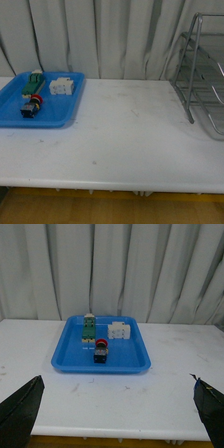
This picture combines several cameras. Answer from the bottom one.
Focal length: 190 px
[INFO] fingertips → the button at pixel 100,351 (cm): 42
